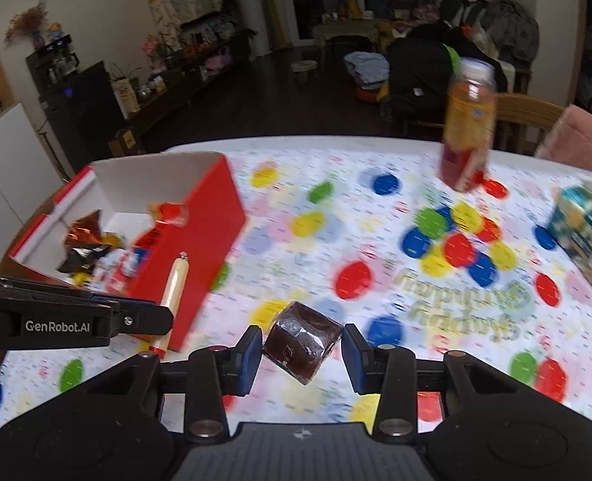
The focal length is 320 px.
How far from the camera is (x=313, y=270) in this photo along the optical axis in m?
0.36

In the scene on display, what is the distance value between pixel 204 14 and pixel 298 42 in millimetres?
1653

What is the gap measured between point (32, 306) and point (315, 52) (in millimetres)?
4564

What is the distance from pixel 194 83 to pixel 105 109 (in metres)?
1.27

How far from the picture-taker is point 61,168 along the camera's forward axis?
1.81m

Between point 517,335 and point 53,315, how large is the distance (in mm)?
363

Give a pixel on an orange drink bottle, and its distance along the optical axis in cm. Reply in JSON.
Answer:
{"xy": [469, 127], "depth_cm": 35.3}

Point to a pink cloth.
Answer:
(577, 140)

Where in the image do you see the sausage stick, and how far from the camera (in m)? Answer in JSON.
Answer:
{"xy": [173, 289], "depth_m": 0.211}

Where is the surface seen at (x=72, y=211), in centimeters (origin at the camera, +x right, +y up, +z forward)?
(-35.9, 5.1, 43.0)

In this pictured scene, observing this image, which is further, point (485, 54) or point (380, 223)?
point (485, 54)

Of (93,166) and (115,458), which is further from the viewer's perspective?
(93,166)

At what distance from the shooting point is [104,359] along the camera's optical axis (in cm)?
31.8

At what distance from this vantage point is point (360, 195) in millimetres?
444

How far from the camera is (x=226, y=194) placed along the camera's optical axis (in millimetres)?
381

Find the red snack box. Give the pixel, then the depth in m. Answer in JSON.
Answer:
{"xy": [213, 227], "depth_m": 0.364}

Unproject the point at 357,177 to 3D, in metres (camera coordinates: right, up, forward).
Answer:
(0.092, 0.096, 0.475)

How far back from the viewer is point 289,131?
2.22 metres

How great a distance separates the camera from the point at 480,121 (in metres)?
0.34

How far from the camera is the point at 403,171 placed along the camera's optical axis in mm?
470

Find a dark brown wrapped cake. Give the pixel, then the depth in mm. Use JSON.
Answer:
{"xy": [302, 340], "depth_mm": 134}

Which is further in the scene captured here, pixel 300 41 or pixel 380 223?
pixel 300 41
